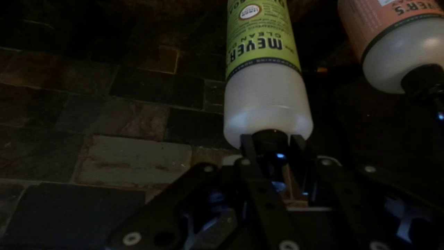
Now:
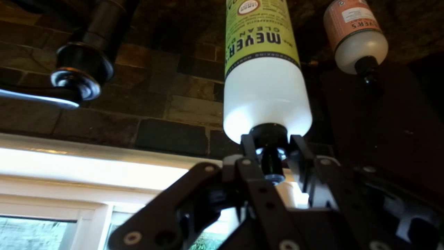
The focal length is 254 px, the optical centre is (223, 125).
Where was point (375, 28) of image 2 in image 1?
[440, 14]
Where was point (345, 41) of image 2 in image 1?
[384, 38]
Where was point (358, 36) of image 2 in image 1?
[409, 28]
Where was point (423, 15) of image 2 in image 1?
out of view
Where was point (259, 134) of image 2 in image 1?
moved
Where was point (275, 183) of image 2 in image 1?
moved
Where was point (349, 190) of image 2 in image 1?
on the gripper
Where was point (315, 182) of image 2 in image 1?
on the gripper
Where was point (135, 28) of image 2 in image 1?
[52, 27]
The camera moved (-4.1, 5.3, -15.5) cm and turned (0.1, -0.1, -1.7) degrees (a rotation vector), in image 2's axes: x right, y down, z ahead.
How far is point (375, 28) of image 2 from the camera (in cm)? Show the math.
In image 1: (440, 14)
Lens distortion: small
With the camera's turn undone = (440, 14) rotated by (-0.1, 0.1, 1.7) degrees = (444, 21)
Disparity in x = 444 - 375 = 69 px
Pixels from centre = 444 - 223 = 221 px
Depth = (focal length · move right - pixels from centre · move ahead) / disparity = (254 · (-4.1) - 221 · (-15.5)) / 69 = (-1041.4 - (-3425.5)) / 69 = 2384.1 / 69 = 34.6 cm
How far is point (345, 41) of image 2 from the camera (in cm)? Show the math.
In image 1: (384, 38)
Lens distortion: small
With the camera's turn undone = (384, 38) rotated by (-0.1, 0.1, 1.7) degrees = (387, 43)
Disparity in x = 387 - 345 = 42 px
Pixels from centre = 387 - 223 = 164 px
Depth = (focal length · move right - pixels from centre · move ahead) / disparity = (254 · (-4.1) - 164 · (-15.5)) / 42 = (-1041.4 - (-2542)) / 42 = 1500.6 / 42 = 35.7 cm
